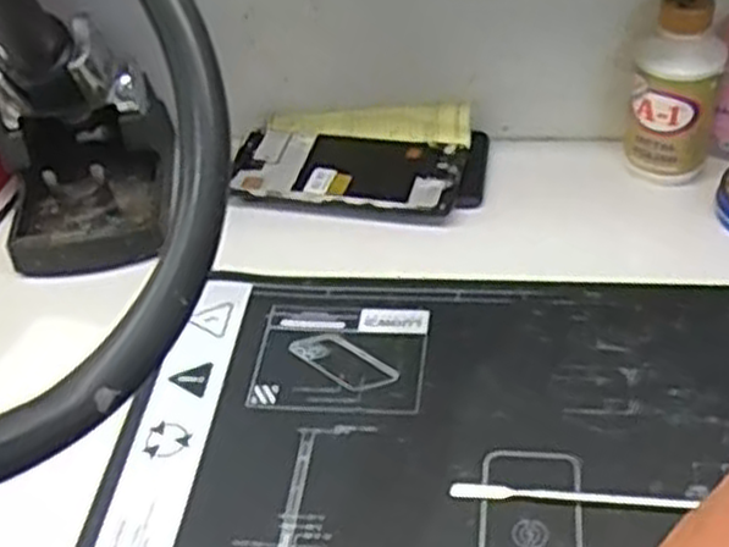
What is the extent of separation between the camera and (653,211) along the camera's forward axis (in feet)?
2.199

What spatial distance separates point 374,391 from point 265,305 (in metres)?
0.090

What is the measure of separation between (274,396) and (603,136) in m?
0.312

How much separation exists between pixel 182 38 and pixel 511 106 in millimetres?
408

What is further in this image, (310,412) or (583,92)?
(583,92)

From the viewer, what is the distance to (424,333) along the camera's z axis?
0.521 m

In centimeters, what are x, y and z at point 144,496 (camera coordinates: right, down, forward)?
(-10.8, 11.0, 46.0)

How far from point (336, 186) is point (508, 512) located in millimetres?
253

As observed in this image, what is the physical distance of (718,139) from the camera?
1.917ft

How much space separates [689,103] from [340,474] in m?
0.298

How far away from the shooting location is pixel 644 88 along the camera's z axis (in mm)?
550

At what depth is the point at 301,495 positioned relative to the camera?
0.456 m

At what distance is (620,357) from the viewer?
1.629 feet

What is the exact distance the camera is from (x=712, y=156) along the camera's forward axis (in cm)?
59.5

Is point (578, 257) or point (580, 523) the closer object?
point (580, 523)

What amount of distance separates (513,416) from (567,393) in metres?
0.032

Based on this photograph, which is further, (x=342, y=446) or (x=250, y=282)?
(x=250, y=282)

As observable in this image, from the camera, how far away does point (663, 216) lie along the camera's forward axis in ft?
2.197

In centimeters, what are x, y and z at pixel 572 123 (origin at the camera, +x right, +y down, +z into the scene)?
(14.6, -10.5, 64.9)

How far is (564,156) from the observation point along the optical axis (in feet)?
2.155

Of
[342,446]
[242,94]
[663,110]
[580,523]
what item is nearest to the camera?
[580,523]

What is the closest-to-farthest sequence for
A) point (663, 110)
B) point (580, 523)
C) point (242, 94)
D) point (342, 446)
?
point (580, 523)
point (342, 446)
point (663, 110)
point (242, 94)

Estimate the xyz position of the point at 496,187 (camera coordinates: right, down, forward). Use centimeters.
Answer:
(9.3, -6.1, 65.3)
